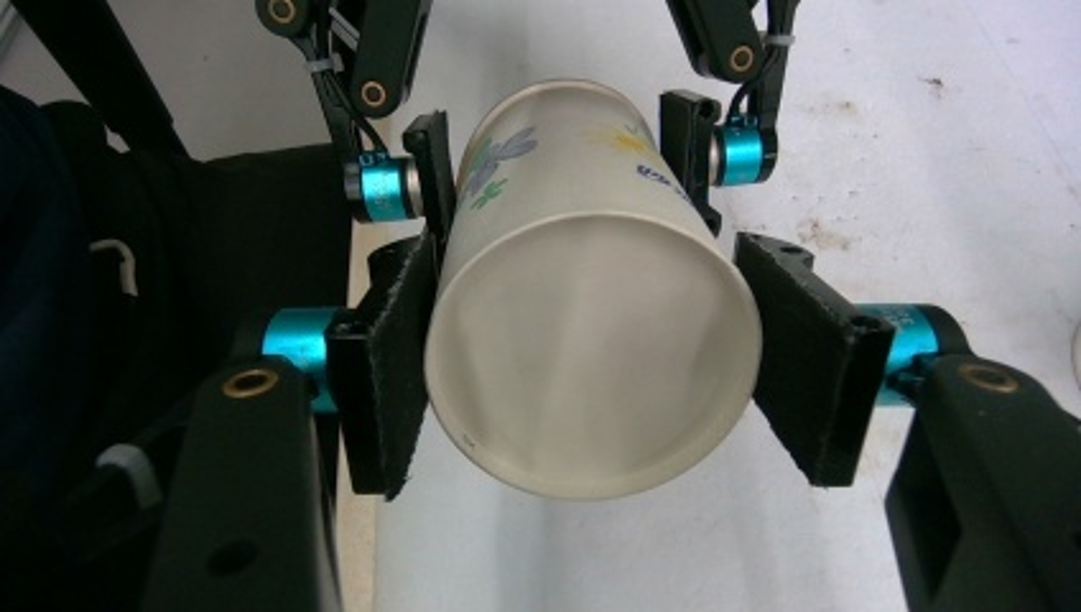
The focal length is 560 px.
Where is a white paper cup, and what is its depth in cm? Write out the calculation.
Pixel: (590, 358)
Edges: (429, 388), (699, 220)
Apparent size = sqrt((699 - 429)**2 + (388 - 220)**2) = 318 px
Real size ~ 4.6 cm
Depth = focal length * real size / apparent size = 560 * 4.6 / 318 = 8.1 cm
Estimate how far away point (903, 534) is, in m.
0.071
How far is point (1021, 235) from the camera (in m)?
0.228
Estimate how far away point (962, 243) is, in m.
0.226
